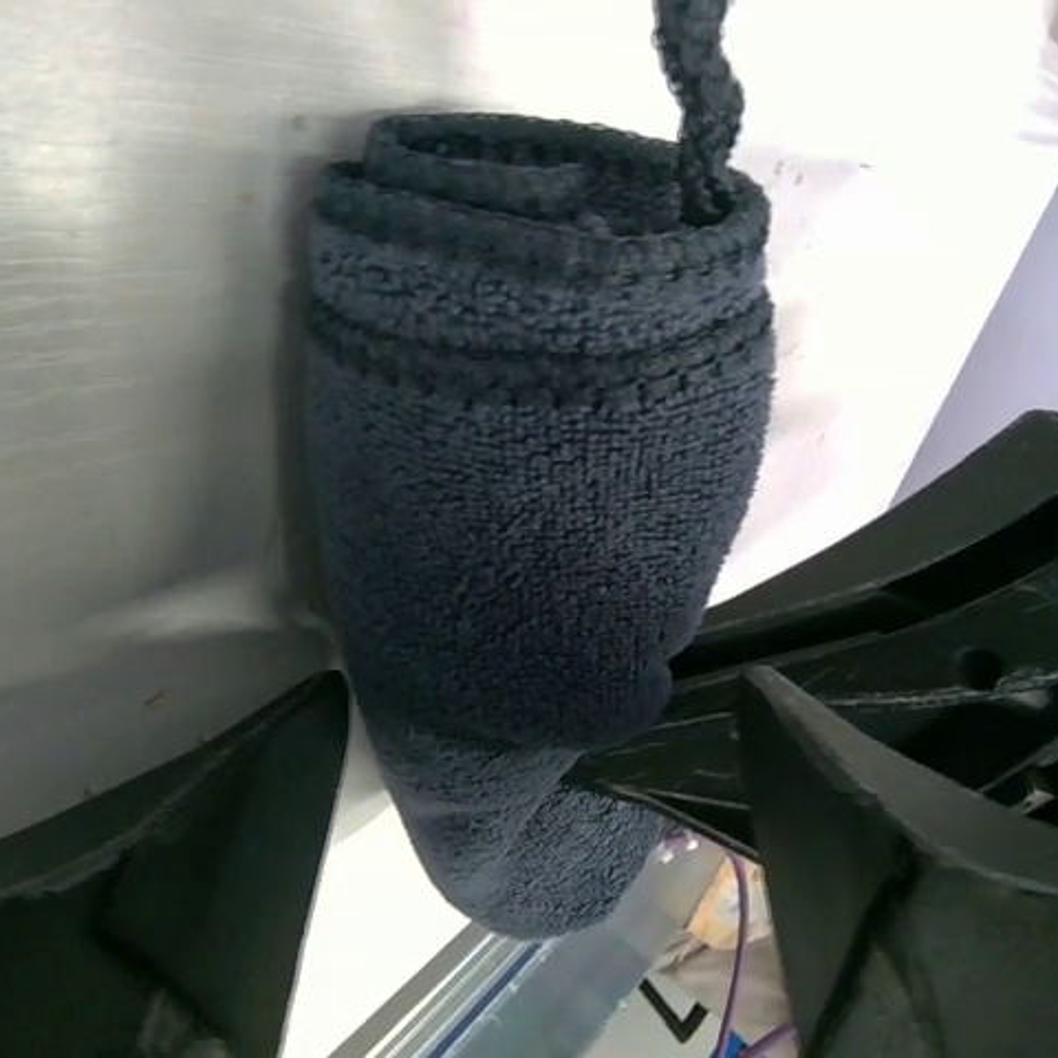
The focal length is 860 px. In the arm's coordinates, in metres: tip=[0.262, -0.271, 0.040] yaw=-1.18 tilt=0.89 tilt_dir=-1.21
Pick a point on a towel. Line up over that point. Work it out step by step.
Towel: pixel (541, 318)
Going straight down, the gripper lands at: (411, 582)
Offset right in the picture ~ -0.002 m
Offset up in the picture ~ 0.077 m
Picture right, in the arm's axes = (cos(yaw), sin(yaw)) = (cos(-1.18), sin(-1.18)) = (0.381, -0.925)
Picture up, in the arm's axes = (-sin(yaw), cos(yaw)) = (0.925, 0.381)
Move = offset right * picture right + offset up * picture up = -0.002 * (0.381, -0.925) + 0.077 * (0.925, 0.381) = (0.070, 0.031) m
Goal = tip + move = (0.262, -0.271) + (0.070, 0.031) = (0.332, -0.240) m
Length of the move = sqrt(0.070**2 + 0.031**2) = 0.077 m
Lined up before moving (within 0.02 m)? 0.077 >= 0.02, so no
